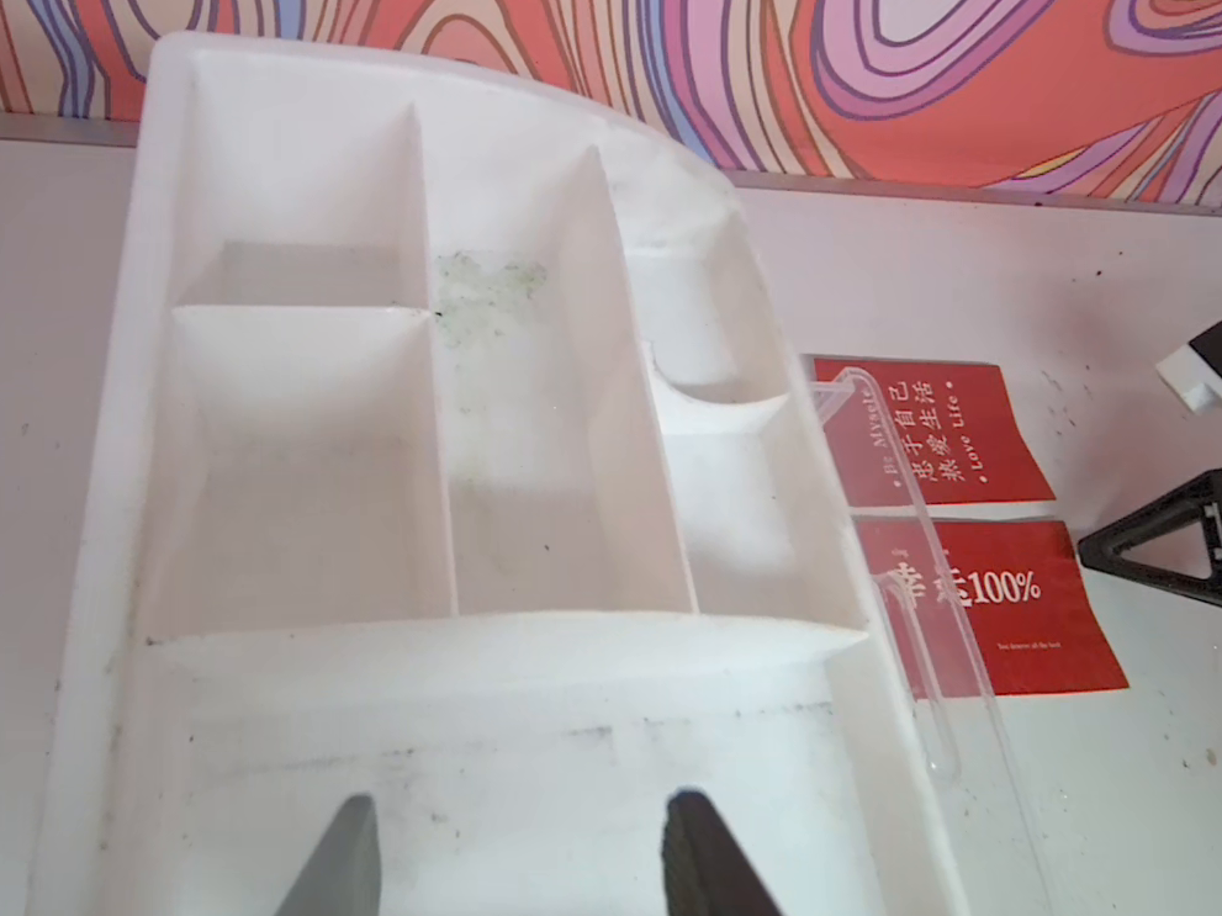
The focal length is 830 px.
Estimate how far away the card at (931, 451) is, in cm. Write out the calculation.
Real size ≈ 9.5 cm
Edge pixels: (928, 362), (934, 504)
Size in pixels = √((934 − 928)² + (504 − 362)²) = 142 px
Distance from the camera = focal length × real size ÷ size in pixels = 830 × 9.5 ÷ 142 = 55.5 cm
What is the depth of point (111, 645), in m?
0.128
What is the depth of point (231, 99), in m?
0.200
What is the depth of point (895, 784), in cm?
18.7
